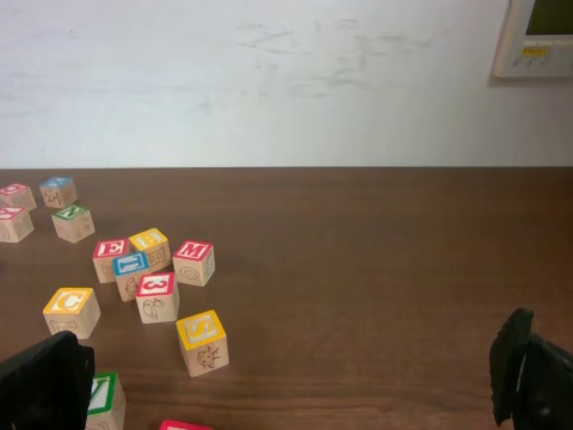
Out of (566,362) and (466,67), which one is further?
(466,67)

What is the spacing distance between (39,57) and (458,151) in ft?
2.13

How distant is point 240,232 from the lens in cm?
45.9

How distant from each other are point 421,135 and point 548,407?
0.59 m

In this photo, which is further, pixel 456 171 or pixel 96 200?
pixel 456 171

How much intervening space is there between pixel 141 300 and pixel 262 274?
122 millimetres

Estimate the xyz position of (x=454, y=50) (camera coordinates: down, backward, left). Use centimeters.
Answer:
(-23.3, -55.6, -23.8)

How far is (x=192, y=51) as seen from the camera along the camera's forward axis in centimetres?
53.9

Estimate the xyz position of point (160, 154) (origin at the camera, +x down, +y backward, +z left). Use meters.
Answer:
(-0.097, -0.615, 0.203)

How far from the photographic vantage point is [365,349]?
0.31 meters

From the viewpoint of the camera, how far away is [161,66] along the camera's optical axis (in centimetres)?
54.7

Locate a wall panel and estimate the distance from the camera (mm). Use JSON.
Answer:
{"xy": [567, 37], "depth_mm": 550}

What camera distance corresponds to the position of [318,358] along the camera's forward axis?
0.30 metres

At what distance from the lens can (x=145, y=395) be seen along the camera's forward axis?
0.885ft

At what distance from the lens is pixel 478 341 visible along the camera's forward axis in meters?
0.32

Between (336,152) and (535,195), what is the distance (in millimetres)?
292

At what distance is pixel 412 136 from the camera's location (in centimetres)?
62.0

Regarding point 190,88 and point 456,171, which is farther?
point 456,171
